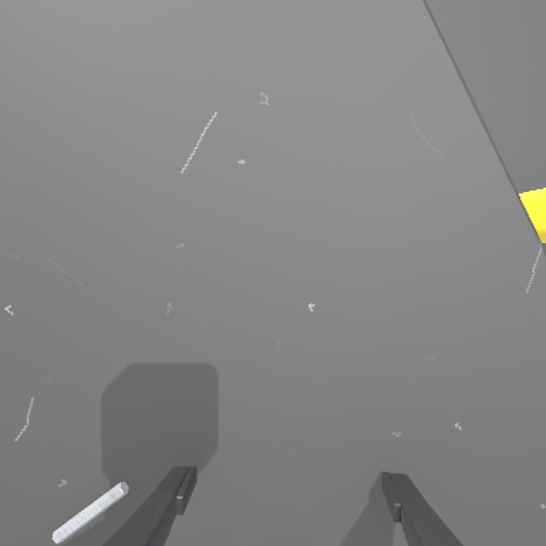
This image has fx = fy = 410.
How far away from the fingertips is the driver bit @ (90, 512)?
7.2 cm
